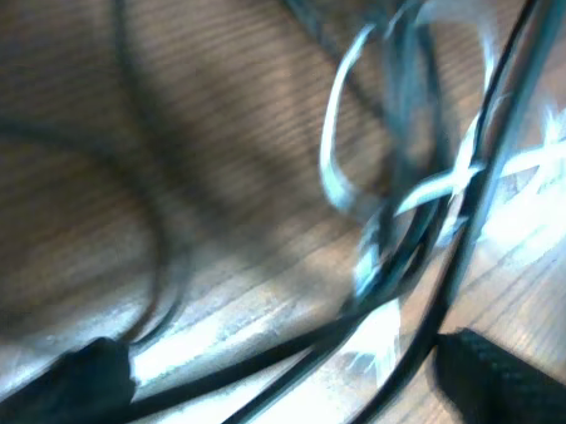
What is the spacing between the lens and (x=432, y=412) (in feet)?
0.703

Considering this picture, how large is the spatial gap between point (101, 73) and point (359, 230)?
0.403ft

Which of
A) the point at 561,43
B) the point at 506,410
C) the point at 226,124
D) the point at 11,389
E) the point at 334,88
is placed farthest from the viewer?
the point at 561,43

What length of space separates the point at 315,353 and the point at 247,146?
93 millimetres

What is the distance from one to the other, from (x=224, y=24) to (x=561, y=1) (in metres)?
0.256

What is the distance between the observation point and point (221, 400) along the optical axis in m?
0.155

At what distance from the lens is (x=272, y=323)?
0.166m

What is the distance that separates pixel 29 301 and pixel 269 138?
3.97 inches

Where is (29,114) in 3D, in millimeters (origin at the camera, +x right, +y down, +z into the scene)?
(-78, -30, 123)

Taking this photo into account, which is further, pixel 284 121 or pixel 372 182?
pixel 372 182

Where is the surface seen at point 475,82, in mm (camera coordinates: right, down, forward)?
(109, -74, 230)

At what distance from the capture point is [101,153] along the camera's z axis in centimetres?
13.3

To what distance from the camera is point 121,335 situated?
0.137m

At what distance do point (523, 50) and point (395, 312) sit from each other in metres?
0.185

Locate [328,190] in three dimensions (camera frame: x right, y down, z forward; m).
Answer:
(0.020, -0.010, 0.179)

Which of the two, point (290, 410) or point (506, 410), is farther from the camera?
point (290, 410)

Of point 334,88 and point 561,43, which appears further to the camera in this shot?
point 561,43

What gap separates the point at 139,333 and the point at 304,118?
4.16 inches

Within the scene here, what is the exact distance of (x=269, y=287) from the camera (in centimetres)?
16.5

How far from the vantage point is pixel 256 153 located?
162mm

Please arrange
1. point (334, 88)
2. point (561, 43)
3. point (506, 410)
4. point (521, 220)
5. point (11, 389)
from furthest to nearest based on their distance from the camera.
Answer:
point (561, 43)
point (521, 220)
point (334, 88)
point (11, 389)
point (506, 410)

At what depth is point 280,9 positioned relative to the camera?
0.547 feet

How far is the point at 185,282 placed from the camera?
14.8cm
